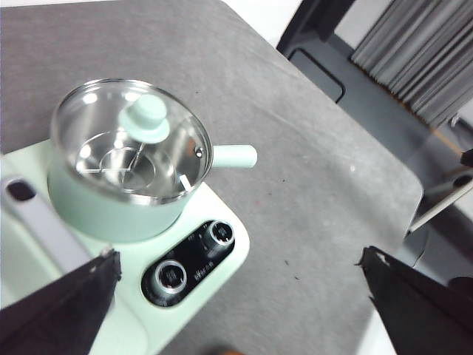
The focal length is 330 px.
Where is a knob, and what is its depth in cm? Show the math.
Pixel: (219, 238)
Edges: (207, 247), (229, 225)
Apparent size = √((229 − 207)² + (247 − 225)²) = 31 px
True size ≈ 4.0 cm
Distance from the camera = focal length × true size ÷ apparent size = 330 × 4.0 ÷ 31 = 42.6 cm
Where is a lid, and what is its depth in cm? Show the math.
Pixel: (126, 137)
Edges: (58, 107), (206, 174)
Apparent size = √((206 − 58)² + (174 − 107)²) = 162 px
True size ≈ 15.5 cm
Distance from the camera = focal length × true size ÷ apparent size = 330 × 15.5 ÷ 162 = 31.6 cm
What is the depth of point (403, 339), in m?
0.097
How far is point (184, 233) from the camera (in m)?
0.405
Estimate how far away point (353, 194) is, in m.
0.702
